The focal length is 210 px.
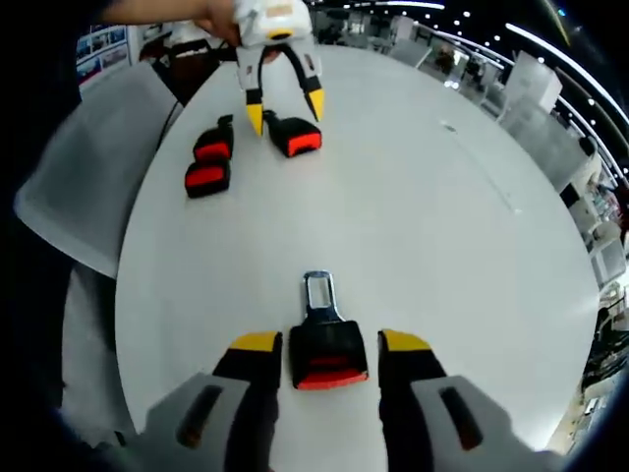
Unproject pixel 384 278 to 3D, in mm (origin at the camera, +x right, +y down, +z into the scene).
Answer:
(55, 33, 171)

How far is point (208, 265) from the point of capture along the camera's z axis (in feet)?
0.54

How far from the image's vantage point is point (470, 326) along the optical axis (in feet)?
0.49

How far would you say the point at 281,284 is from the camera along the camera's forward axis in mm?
162

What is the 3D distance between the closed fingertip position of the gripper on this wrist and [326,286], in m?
0.04

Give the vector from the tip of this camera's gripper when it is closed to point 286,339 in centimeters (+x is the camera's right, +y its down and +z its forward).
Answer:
(-3.0, 1.2, 1.6)

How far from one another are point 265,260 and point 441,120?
0.52 meters

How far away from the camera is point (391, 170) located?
248 mm

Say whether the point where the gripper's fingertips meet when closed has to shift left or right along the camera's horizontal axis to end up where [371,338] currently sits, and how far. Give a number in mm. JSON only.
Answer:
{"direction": "right", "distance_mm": 34}

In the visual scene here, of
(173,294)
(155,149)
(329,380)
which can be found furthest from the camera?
(155,149)

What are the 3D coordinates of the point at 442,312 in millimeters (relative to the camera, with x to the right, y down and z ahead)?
(110, 65, 158)

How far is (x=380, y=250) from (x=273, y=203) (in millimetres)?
114

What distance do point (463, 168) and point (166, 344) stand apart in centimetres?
45.9

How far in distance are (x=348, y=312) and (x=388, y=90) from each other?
1.919 ft

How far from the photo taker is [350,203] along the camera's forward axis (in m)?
0.21

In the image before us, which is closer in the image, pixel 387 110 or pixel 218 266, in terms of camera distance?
pixel 218 266

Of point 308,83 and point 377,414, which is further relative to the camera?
point 308,83

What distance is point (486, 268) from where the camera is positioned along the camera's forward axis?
184 millimetres

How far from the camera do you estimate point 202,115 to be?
1.021 feet

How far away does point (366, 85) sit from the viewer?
1.496 ft

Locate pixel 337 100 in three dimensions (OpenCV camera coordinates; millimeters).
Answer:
(34, -289, 360)

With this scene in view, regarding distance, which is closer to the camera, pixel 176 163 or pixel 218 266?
pixel 218 266

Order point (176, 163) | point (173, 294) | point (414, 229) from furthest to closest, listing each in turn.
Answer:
point (176, 163), point (414, 229), point (173, 294)

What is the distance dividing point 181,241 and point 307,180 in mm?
149

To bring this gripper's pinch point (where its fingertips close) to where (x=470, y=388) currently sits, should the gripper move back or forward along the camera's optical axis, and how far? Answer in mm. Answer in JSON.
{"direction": "back", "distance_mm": 81}

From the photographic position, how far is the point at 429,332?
0.486 feet

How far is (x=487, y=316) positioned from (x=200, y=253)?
0.965ft
